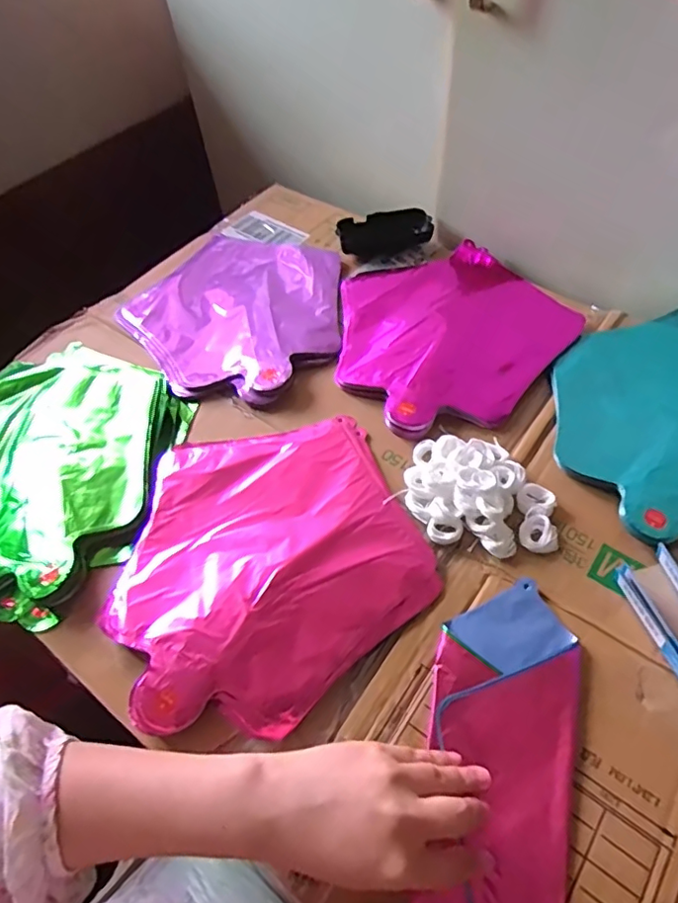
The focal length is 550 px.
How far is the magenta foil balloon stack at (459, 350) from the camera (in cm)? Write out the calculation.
Opposite edges: (342, 328), (584, 328)
Physical size: about 24.2 cm
Size in the image = 584 - 342 = 242 px
Distance = focal length * physical size / size in the image = 550 * 24.2 / 242 = 55.0 cm
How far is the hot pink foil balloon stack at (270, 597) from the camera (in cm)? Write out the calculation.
Opposite edges: (113, 589), (442, 589)
Physical size: about 25.4 cm
Size in the image = 442 - 113 = 329 px
Distance = focal length * physical size / size in the image = 550 * 25.4 / 329 = 42.5 cm
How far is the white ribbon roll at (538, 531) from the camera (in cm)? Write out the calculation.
Opposite edges: (538, 513), (538, 554)
Physical size: about 3.1 cm
Size in the image = 554 - 513 = 41 px
Distance = focal length * physical size / size in the image = 550 * 3.1 / 41 = 41.6 cm
